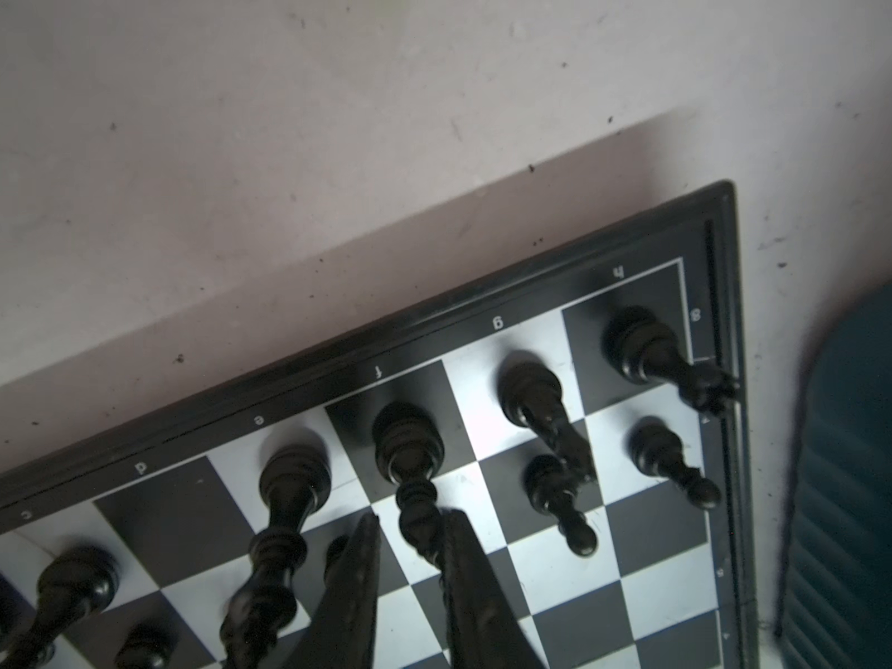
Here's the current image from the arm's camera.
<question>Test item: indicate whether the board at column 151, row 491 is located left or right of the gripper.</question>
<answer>Left.</answer>
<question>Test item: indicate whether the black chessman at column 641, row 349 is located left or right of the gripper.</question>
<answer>Right.</answer>
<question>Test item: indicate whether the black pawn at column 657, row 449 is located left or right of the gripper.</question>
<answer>Right.</answer>
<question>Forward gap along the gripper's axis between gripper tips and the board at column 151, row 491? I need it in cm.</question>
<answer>1.6 centimetres from the fingertips.</answer>
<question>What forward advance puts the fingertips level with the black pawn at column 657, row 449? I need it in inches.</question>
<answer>Around 1.0 inches to go.</answer>
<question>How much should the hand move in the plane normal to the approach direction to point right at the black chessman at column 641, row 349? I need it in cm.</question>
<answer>Move the gripper 6.3 centimetres right and 3.5 centimetres up.</answer>
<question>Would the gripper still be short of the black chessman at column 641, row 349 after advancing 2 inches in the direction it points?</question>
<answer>no</answer>
